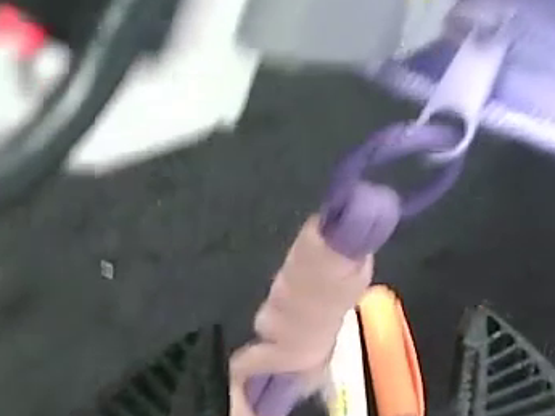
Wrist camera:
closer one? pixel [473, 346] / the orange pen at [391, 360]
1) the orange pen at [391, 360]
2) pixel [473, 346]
2) pixel [473, 346]
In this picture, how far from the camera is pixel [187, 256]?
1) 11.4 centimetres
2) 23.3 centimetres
2) 23.3 centimetres
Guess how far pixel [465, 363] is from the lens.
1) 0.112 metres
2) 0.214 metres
1) 0.112 metres
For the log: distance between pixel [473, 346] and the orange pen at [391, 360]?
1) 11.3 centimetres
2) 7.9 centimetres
1) 11.3 centimetres
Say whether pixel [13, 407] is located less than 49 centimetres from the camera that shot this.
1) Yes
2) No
1) Yes
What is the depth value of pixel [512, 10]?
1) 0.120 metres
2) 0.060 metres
1) 0.120 metres
